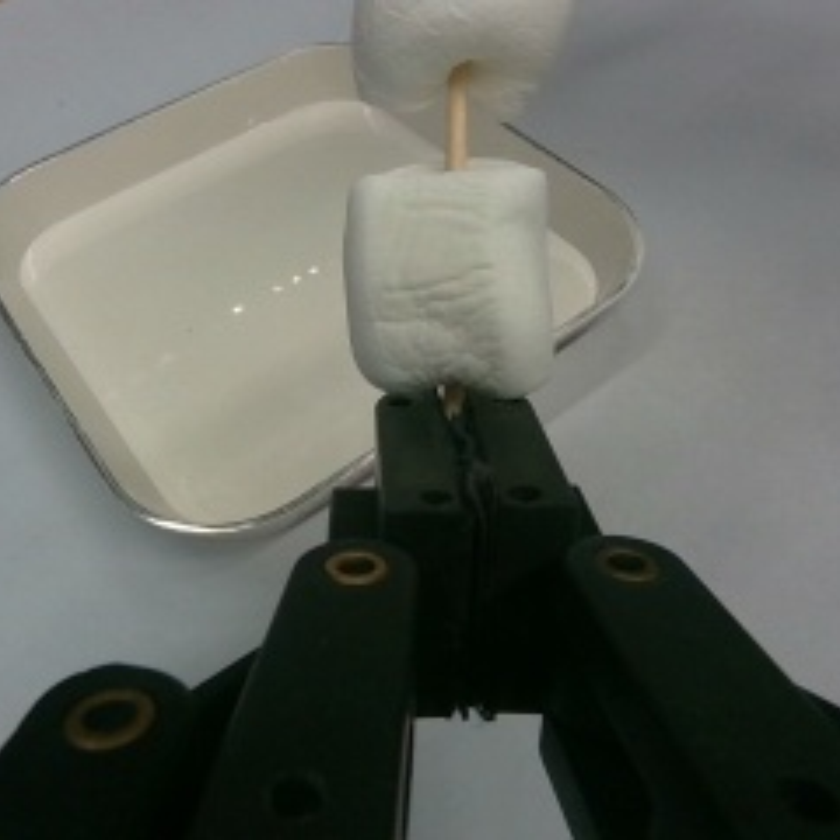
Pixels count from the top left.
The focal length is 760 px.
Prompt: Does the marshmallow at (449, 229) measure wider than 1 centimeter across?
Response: Yes

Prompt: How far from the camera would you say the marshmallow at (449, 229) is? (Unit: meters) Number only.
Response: 0.098

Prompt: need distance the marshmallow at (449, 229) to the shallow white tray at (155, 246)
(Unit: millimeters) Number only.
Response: 159

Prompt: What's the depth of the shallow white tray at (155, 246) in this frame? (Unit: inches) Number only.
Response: 9.2

